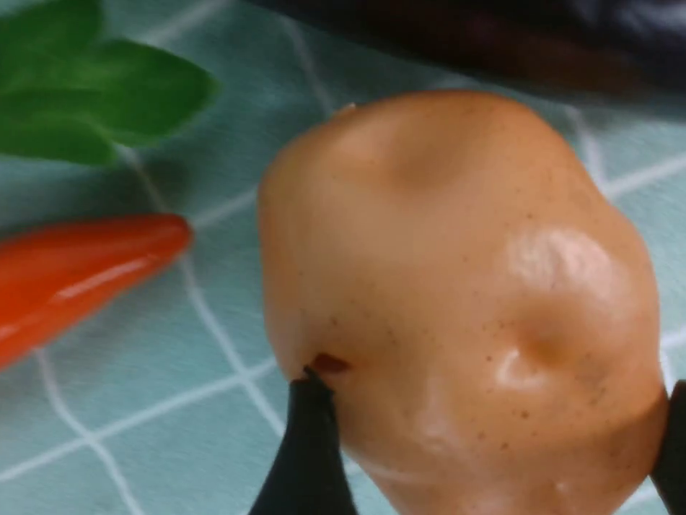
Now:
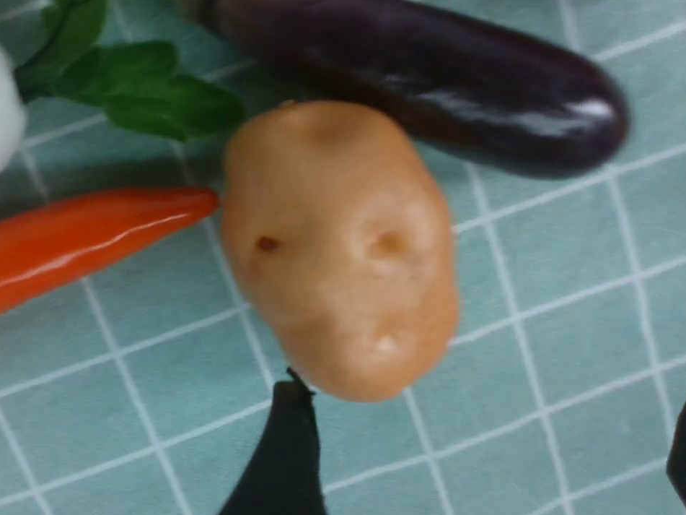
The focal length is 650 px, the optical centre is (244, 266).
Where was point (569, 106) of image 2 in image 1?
out of view
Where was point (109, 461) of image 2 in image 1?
out of view
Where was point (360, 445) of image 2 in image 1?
out of view
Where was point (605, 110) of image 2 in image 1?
out of view
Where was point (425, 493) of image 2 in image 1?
out of view
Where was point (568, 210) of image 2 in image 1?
out of view
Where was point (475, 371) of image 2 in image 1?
hidden
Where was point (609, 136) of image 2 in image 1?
out of view
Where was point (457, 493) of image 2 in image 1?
out of view
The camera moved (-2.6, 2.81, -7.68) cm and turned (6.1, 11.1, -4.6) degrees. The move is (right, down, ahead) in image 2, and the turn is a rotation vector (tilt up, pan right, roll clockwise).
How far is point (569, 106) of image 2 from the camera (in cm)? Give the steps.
Match in image 1: out of view, so can't triangulate
Depth ≈ 18.4 cm
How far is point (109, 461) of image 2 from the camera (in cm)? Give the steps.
Match in image 1: out of view, so can't triangulate
Depth ≈ 24.0 cm
